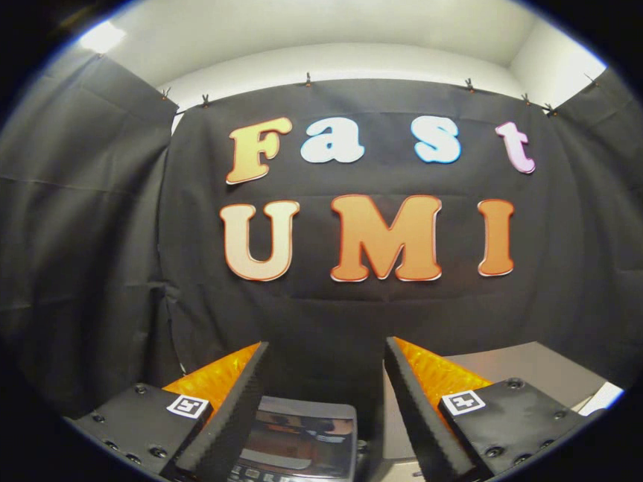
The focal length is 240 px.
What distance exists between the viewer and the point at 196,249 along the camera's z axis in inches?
28.62

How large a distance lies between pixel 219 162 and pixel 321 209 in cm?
43.9

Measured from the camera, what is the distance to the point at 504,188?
0.61 metres

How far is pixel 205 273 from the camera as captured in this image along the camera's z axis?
0.70 m

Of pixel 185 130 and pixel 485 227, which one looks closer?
pixel 485 227

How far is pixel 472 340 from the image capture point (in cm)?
55.5

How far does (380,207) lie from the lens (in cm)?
64.7

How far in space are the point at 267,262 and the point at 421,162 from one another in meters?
0.58

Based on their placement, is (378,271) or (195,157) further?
(195,157)

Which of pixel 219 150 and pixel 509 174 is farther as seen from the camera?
pixel 219 150

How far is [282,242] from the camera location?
668 mm

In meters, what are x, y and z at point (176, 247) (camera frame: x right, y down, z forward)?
(-0.518, 0.027, 0.742)

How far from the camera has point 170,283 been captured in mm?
725

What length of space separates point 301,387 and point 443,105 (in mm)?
1251

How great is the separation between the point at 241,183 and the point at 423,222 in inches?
22.63

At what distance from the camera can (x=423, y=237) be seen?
617 millimetres

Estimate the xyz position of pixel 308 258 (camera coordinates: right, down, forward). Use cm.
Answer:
(-3.4, 5.6, 65.0)
